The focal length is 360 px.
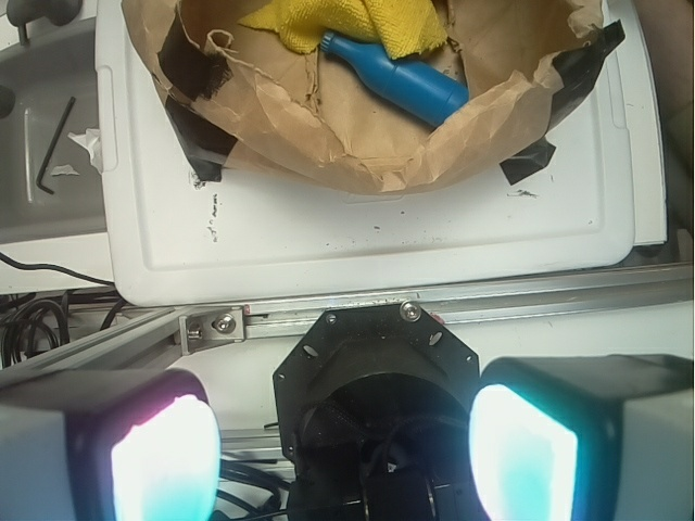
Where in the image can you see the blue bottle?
[402, 78]

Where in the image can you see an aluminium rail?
[291, 318]

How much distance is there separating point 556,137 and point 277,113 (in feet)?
0.76

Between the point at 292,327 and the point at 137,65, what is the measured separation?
253 mm

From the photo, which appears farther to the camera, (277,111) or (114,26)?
(114,26)

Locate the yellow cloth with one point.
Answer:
(370, 24)

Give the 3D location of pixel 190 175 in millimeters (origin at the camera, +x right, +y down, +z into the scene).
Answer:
(-114, -74, 289)

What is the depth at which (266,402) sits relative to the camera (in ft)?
0.98

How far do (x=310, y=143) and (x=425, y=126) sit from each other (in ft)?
0.40

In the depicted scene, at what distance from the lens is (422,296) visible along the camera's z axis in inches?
11.11

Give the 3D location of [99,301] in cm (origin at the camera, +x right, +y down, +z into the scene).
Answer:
(-21.6, 3.3, 32.5)

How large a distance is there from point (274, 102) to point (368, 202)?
0.14 metres

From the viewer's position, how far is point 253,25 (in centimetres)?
24.8

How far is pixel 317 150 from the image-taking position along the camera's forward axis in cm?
16.4

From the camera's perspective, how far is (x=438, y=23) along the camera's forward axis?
0.742 ft

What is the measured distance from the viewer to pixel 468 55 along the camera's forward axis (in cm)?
23.8

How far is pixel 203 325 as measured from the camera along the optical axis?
28.8 cm

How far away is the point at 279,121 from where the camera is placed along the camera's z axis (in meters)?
0.16
